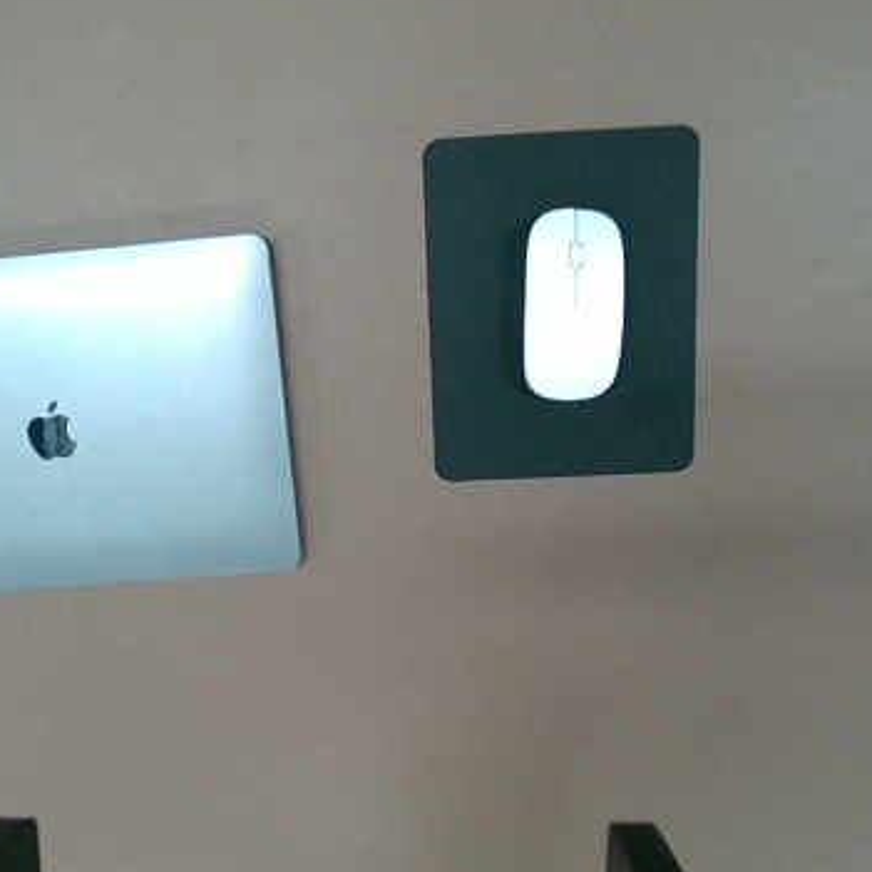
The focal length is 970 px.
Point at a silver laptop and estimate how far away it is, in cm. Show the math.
Pixel: (53, 421)
Endpoints: (29, 258), (60, 584)
Apparent size = √((60 - 29)² + (584 - 258)²) = 327 px
True size ≈ 21.0 cm
Depth = focal length · true size / apparent size = 970 · 21.0 / 327 = 62.3 cm
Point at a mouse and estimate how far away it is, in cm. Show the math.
Pixel: (577, 242)
Endpoints: (575, 209), (575, 401)
Apparent size = 401 - 209 = 192 px
True size ≈ 11.2 cm
Depth = focal length · true size / apparent size = 970 · 11.2 / 192 = 56.6 cm
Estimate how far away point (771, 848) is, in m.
0.674
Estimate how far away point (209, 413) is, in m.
0.605
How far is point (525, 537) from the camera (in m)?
0.628
